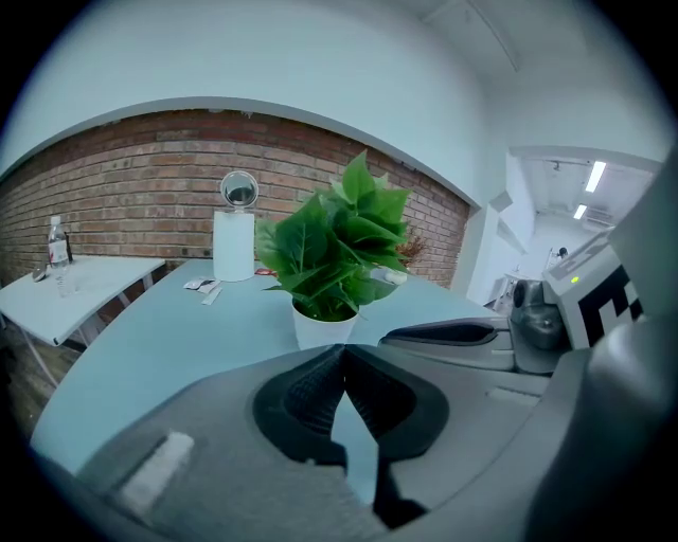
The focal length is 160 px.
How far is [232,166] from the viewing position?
1.717ft

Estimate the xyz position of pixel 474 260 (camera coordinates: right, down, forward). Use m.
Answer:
(1.255, -0.074, 1.249)

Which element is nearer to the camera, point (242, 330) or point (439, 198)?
point (242, 330)

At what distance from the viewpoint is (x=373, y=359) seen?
0.082 metres

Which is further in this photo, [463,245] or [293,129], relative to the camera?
[463,245]

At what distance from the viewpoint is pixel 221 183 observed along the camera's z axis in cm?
42.2

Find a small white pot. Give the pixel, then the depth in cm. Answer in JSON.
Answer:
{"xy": [324, 324], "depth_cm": 20.0}

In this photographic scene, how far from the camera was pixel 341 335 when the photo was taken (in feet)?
0.713

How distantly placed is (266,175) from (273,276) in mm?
443

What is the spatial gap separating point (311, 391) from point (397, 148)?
0.941 metres

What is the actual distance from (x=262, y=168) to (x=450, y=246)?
1527 mm

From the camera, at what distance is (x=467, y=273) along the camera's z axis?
51.41 inches

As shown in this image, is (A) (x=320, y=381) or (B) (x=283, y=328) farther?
(B) (x=283, y=328)

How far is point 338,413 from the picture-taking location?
158 mm

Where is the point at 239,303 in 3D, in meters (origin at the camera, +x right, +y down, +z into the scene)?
(-0.244, 0.084, 0.346)

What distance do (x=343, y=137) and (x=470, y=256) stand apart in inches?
58.12

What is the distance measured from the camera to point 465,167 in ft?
3.003

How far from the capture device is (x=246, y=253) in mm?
461
